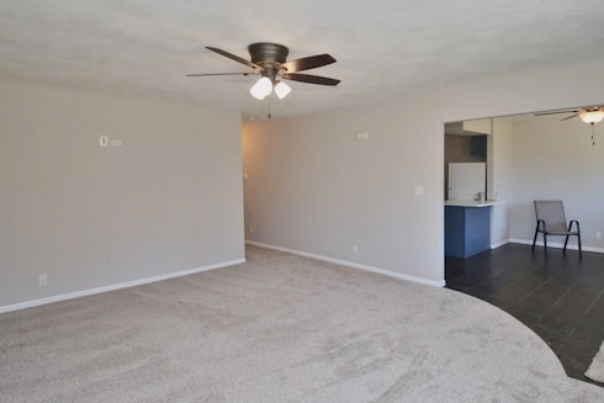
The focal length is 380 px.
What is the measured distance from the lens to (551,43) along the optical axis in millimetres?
2636

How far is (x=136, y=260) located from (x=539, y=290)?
492cm

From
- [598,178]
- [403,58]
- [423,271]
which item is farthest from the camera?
[598,178]

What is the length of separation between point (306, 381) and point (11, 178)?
372 cm

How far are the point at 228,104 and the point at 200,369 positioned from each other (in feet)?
11.4

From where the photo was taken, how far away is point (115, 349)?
321 centimetres

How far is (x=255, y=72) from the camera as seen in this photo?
3362 millimetres

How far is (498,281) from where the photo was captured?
458 centimetres

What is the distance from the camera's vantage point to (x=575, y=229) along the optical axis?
20.6 ft

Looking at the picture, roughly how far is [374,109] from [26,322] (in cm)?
445

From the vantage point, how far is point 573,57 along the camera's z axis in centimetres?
292

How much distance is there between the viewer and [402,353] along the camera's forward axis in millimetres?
2891

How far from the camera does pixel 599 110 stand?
4.30 metres

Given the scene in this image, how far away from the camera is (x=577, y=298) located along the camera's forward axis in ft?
12.6

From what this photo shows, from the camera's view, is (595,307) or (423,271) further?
(423,271)

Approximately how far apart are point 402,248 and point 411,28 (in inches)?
120

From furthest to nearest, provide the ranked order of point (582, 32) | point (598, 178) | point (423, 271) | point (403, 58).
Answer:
point (598, 178), point (423, 271), point (403, 58), point (582, 32)

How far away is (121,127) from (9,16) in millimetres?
2429

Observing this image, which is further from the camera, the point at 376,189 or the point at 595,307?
the point at 376,189

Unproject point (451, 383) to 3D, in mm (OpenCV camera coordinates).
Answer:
(986, 1193, 2444)

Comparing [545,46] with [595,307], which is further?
[595,307]

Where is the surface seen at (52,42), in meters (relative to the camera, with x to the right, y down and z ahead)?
(-1.81, -1.17, 2.91)

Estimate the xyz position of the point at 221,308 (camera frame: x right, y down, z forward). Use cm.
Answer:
(-81, 110, 404)
